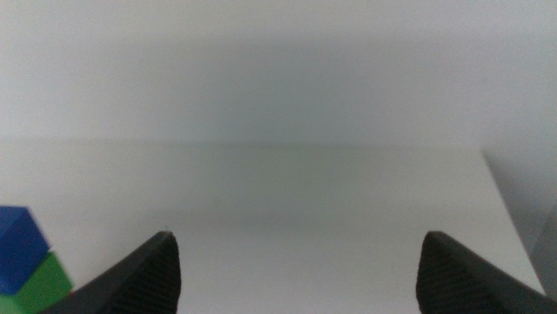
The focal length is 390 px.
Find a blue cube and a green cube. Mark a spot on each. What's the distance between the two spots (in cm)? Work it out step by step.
Blue cube: at (23, 247), depth ≈ 32.4 cm
Green cube: at (47, 287), depth ≈ 34.7 cm
Difference in the image plane ≈ 4.1 cm
Depth difference = 34.7 - 32.4 = 2.3 cm
Distance = √(difference in the image plane² + depth difference²) = √(4.1² + 2.3²) = 4.7 cm
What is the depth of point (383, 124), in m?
0.622
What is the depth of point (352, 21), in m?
0.540
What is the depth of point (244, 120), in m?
0.649
